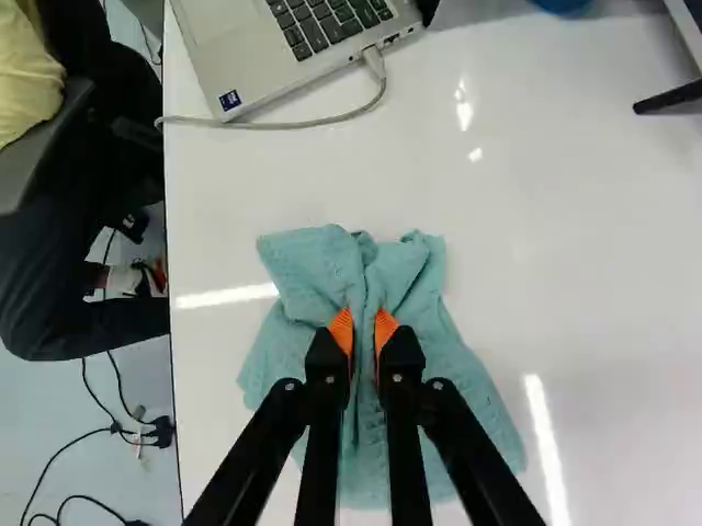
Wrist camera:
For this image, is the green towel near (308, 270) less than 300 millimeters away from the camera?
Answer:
Yes
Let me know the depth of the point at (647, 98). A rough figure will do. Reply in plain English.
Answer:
In this image, the depth of the point at (647, 98) is roughly 220 millimeters.
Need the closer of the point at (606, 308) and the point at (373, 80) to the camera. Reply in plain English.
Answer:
Between the point at (606, 308) and the point at (373, 80), the lens is nearest to the point at (606, 308).
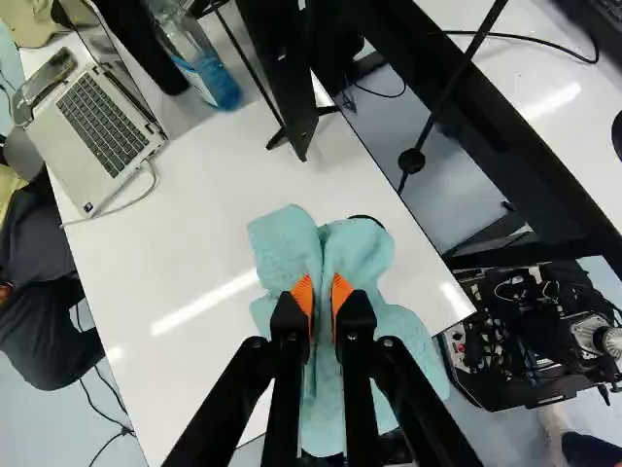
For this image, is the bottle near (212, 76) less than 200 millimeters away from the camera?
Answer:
No
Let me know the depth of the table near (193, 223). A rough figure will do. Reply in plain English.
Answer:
In this image, the depth of the table near (193, 223) is roughly 434 millimeters.
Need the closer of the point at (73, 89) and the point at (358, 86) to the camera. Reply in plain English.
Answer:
Between the point at (73, 89) and the point at (358, 86), the lens is nearest to the point at (73, 89).
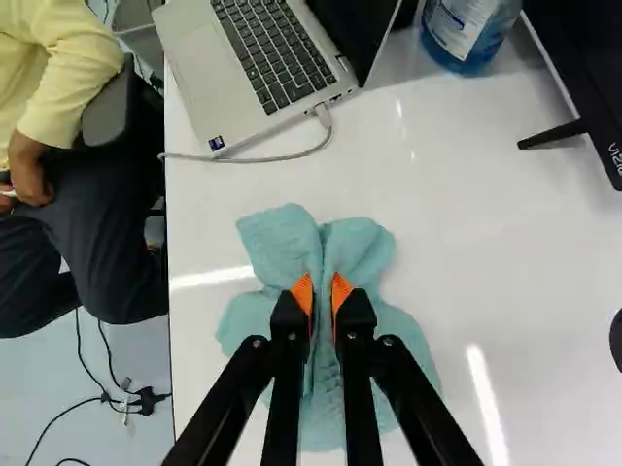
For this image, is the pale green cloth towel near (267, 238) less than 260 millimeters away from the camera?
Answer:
Yes
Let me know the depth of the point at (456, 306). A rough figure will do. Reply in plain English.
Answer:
In this image, the depth of the point at (456, 306) is roughly 243 millimeters.
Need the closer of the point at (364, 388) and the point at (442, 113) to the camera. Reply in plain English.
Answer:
Between the point at (364, 388) and the point at (442, 113), the lens is nearest to the point at (364, 388).
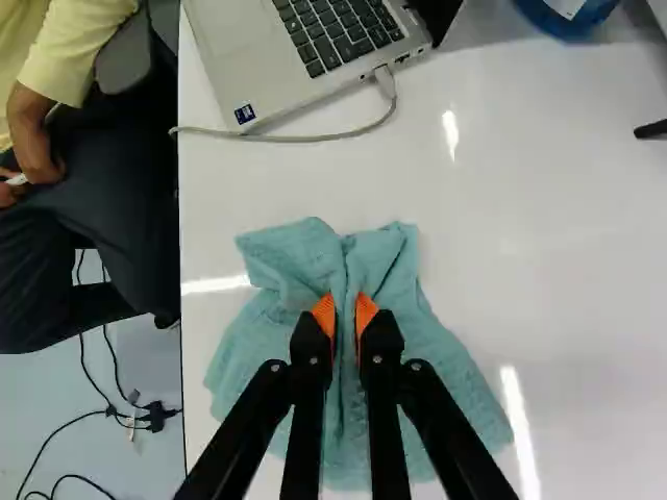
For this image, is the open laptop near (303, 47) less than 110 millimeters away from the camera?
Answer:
No
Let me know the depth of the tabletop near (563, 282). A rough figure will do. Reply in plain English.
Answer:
In this image, the depth of the tabletop near (563, 282) is roughly 204 millimeters.
